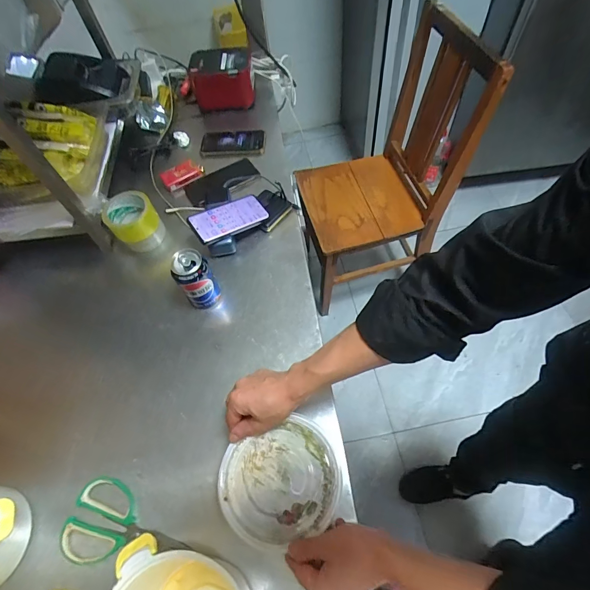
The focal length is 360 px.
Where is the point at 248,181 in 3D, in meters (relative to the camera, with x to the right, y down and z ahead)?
(-0.107, -0.264, 0.848)

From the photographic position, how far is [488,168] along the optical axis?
1770mm

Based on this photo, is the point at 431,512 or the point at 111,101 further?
the point at 431,512

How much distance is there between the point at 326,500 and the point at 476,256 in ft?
1.180

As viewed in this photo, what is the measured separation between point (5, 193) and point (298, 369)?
2.353ft

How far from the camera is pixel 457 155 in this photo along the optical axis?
0.968m

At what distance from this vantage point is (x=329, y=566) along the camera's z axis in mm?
407

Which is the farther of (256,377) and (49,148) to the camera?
(49,148)

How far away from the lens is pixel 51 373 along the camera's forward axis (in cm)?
78.1

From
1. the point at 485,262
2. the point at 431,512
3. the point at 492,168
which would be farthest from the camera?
the point at 492,168

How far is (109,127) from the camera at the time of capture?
2.921ft

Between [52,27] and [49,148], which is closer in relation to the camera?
[49,148]

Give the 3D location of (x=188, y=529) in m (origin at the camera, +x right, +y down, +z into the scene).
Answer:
(-0.154, 0.338, 0.523)

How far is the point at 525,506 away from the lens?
1.151 meters

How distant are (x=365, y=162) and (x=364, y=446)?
3.312 feet

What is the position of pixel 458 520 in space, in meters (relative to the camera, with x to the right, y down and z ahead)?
(0.519, 0.713, 1.150)

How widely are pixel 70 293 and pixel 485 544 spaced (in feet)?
4.491

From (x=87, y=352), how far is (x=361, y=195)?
956 mm

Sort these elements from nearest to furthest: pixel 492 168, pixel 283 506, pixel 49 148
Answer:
pixel 283 506
pixel 49 148
pixel 492 168

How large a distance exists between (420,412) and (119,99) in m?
1.314

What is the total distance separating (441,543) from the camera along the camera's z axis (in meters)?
1.124

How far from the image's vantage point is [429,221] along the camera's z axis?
3.839 feet

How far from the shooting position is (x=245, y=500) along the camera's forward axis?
488 mm
